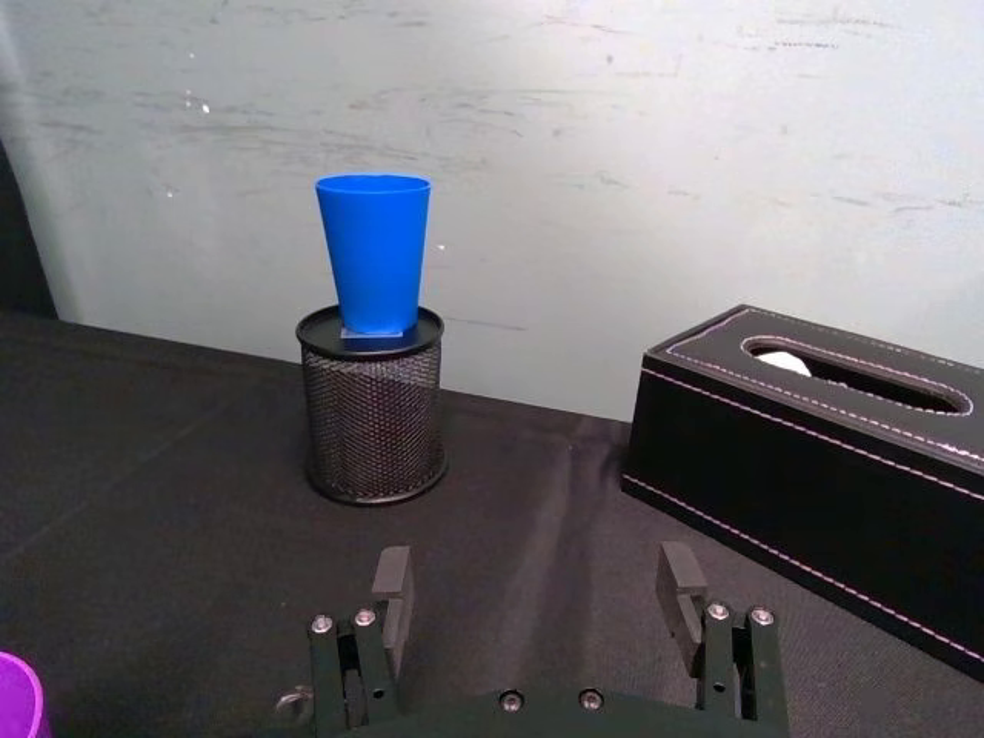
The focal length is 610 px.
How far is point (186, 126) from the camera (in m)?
0.773
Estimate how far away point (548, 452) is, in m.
0.413
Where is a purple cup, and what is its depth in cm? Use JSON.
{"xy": [28, 706], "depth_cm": 16.9}
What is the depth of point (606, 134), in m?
0.613
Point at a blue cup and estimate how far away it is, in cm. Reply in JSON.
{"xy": [374, 214], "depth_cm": 30.9}
